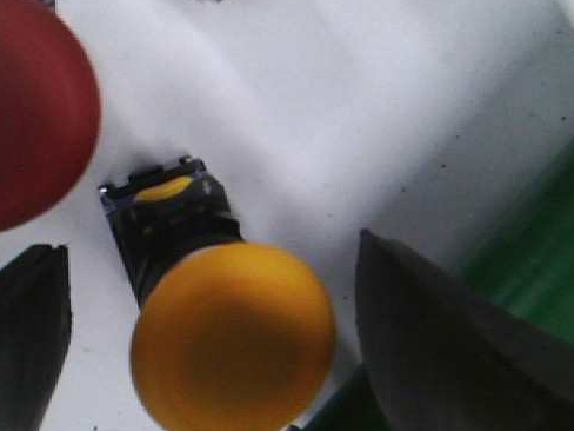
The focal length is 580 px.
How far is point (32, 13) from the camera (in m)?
0.08
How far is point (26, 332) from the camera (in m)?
0.09
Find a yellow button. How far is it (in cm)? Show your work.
Position in the image: (233, 346)
Edge pixels: (136, 325), (329, 364)
Size in the image = √((329 - 136)² + (364 - 325)²) = 197 px
Real size ≈ 3.7 cm
Distance from the camera = focal length · real size / size in the image = 580 · 3.7 / 197 = 10.9 cm
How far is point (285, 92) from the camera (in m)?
0.18
